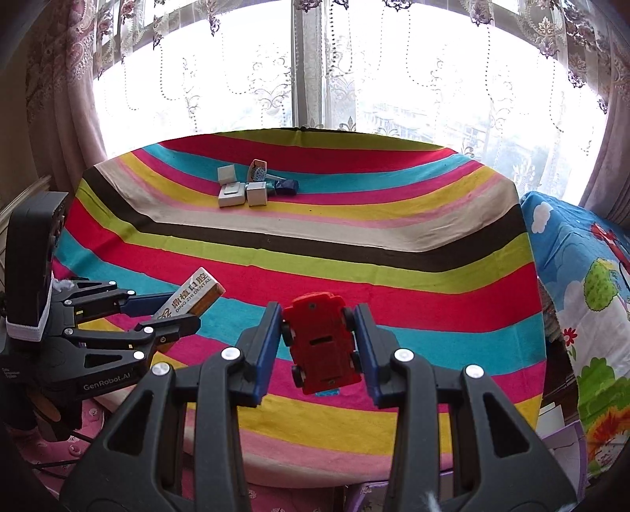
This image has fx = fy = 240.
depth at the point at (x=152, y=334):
12.3 centimeters
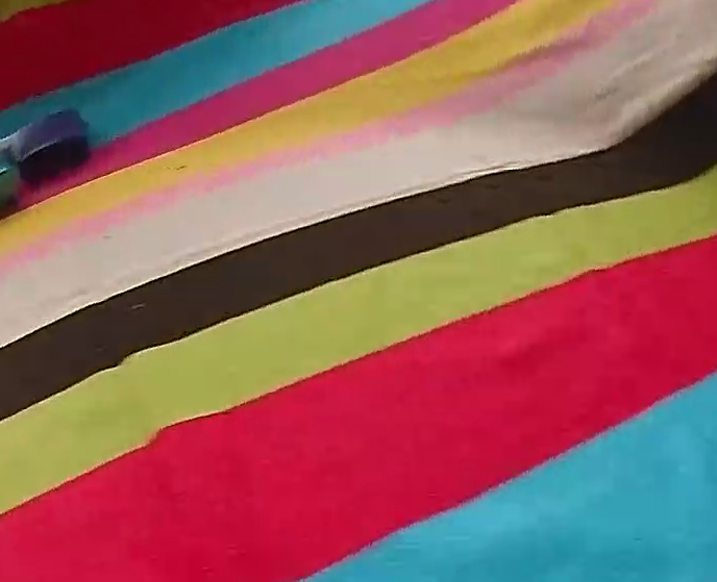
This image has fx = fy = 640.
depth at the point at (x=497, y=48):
37.9 centimeters
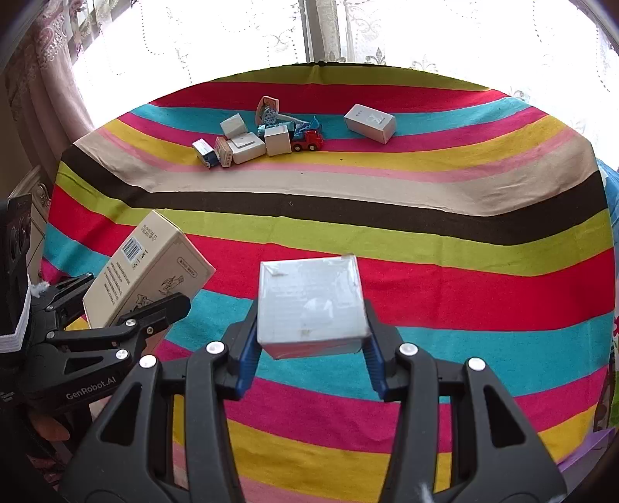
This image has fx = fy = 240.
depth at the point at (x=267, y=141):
36.4 centimeters
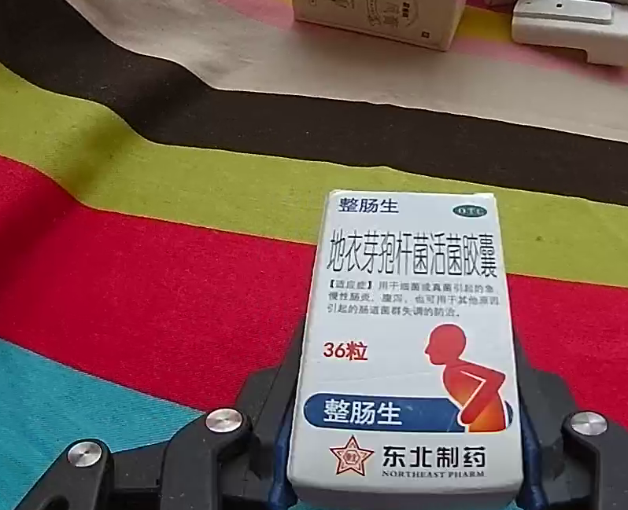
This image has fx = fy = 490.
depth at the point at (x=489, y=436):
7.7 centimeters
